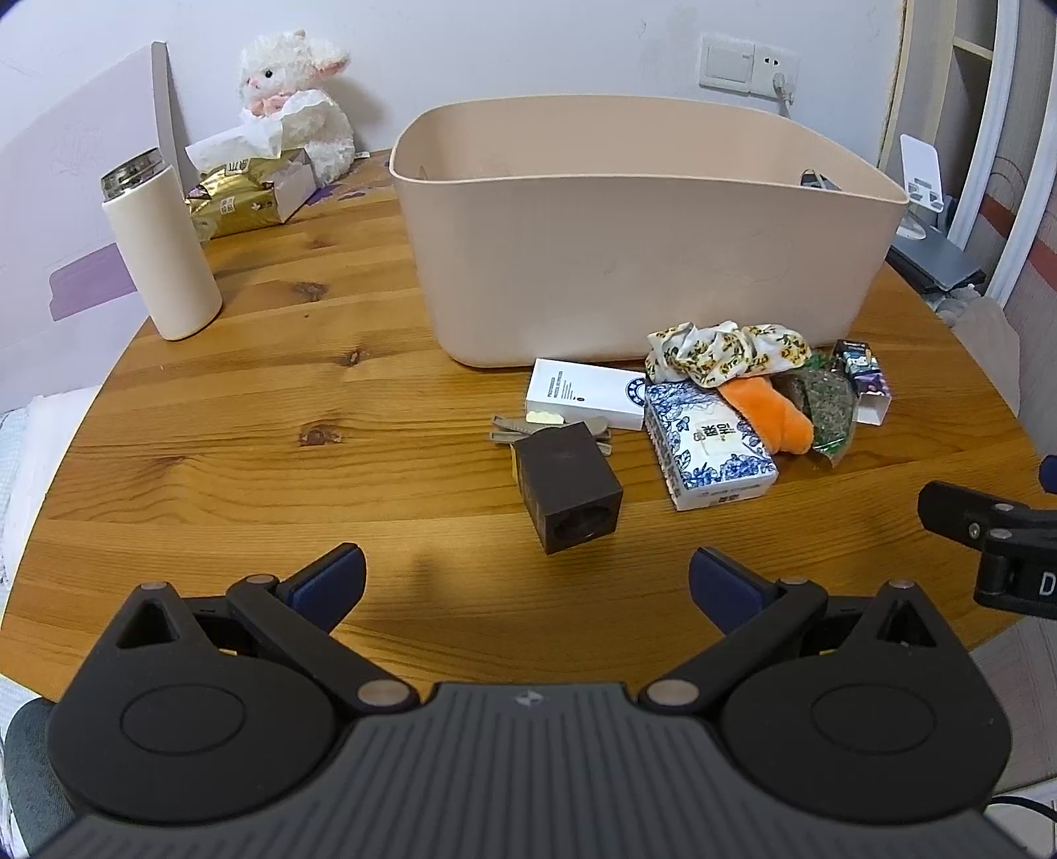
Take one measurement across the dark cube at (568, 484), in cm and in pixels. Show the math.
Actual size ≈ 5.0 cm
Edge pixels: (548, 428), (589, 541)
Apparent size = √((589 - 548)² + (541 - 428)²) = 120 px
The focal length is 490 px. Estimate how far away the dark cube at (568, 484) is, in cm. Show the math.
Depth = focal length × actual size / apparent size = 490 × 5.0 / 120 = 20.4 cm
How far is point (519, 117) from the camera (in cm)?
32.2
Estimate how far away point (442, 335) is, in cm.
26.2
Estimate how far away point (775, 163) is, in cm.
32.9
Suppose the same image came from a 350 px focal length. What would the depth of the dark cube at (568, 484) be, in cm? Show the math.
Depth = focal length × actual size / apparent size = 350 × 5.0 / 120 = 14.6 cm
